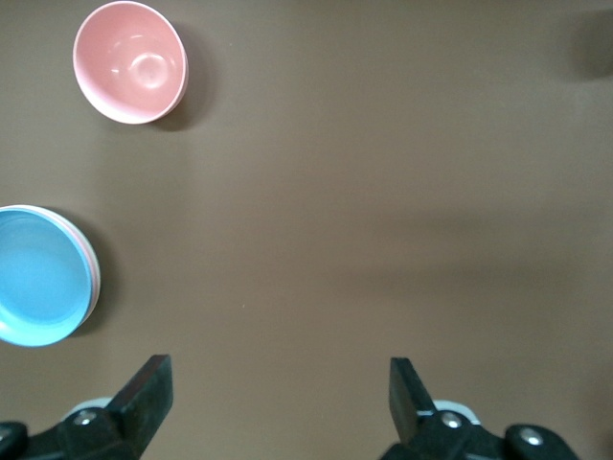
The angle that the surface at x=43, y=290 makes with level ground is 4°.
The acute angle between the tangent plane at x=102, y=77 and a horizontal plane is 51°.
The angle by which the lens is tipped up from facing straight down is 11°.
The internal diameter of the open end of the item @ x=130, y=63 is 13 cm.
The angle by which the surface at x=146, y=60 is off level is 8°.
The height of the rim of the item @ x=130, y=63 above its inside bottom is 4 cm.
